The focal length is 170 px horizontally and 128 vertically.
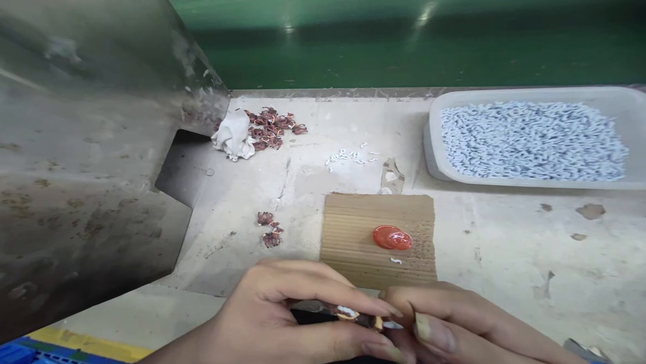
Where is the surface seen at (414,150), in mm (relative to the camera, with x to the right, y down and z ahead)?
(130, -62, 289)

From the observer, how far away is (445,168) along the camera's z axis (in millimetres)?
224

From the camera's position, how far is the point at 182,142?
27.2cm

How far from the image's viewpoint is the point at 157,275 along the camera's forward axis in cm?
18.2

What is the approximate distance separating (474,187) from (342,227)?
193mm

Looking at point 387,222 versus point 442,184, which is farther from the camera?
point 442,184

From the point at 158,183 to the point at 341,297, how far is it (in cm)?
33.8

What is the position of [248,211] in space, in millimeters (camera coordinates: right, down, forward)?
(-110, 59, 241)

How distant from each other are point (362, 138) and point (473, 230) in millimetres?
216

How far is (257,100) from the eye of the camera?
11.80 inches

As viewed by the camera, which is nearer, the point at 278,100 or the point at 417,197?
the point at 417,197

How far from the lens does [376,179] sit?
270 millimetres

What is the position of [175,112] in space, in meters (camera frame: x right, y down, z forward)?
(-0.175, -0.110, 0.180)

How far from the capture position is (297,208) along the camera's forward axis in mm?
248

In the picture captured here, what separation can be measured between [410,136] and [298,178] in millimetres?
189

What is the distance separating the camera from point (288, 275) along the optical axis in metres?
0.11

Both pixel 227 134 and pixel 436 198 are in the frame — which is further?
pixel 436 198

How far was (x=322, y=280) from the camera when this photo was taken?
4.43 inches

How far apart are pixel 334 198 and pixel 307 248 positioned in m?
0.10

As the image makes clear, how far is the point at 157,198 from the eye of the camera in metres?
0.17

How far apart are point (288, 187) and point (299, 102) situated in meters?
0.20
